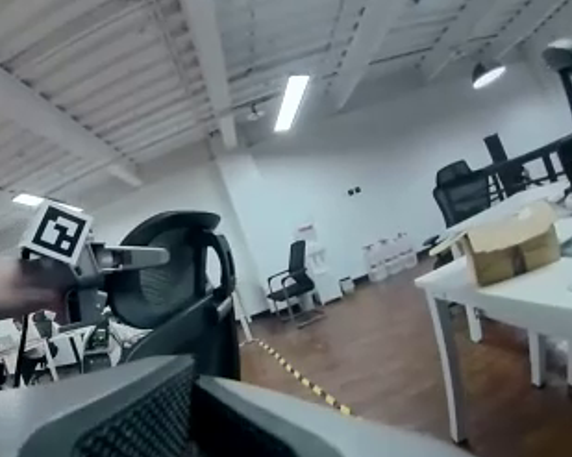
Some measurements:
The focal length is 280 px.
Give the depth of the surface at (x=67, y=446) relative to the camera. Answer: 4.4 centimeters
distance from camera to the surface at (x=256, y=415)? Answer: 8.1 centimeters
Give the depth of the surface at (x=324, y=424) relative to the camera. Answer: 7.8 centimeters
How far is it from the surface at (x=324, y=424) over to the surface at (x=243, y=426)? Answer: 2.5 centimeters
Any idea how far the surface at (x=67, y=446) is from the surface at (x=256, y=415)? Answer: 5.4 centimeters
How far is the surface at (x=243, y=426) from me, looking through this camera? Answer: 8.0 centimeters
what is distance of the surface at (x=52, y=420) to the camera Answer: 4.9 centimeters
